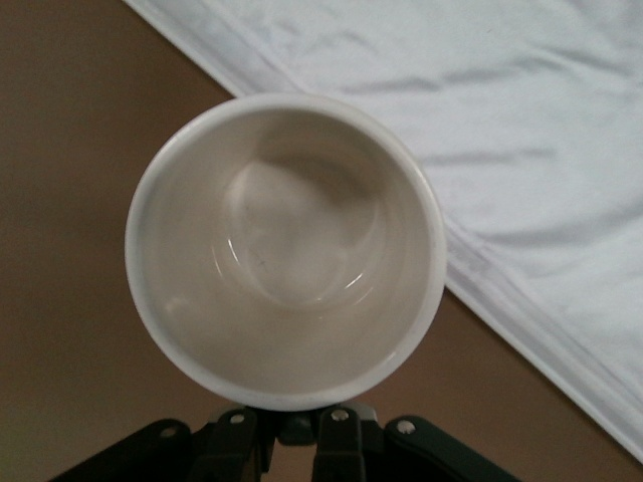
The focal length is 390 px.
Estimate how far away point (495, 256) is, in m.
0.318
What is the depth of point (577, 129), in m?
0.307
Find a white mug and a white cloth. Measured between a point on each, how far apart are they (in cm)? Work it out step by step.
White mug: at (286, 246), depth ≈ 19.7 cm
White cloth: at (514, 97), depth ≈ 30.9 cm
Offset in the image plane ≈ 20.8 cm
Depth offset = 30.9 - 19.7 = 11.2 cm
Distance = √(offset in the image plane² + depth offset²) = √(20.8² + 11.2²) = 23.6 cm
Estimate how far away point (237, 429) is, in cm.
11.1
